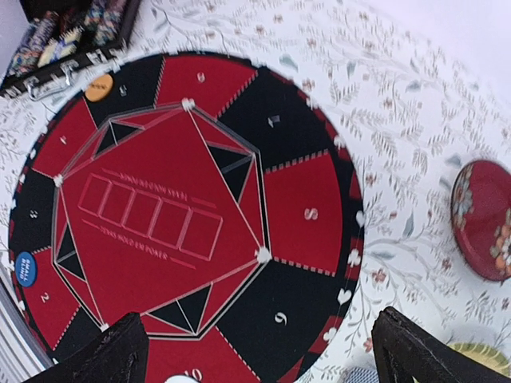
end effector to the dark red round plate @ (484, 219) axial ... 154 millimetres.
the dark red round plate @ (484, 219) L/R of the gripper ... Right.
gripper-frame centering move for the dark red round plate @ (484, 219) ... 285 millimetres right, 57 millimetres down.
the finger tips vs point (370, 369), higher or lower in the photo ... Higher.
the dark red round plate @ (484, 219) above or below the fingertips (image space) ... Above.
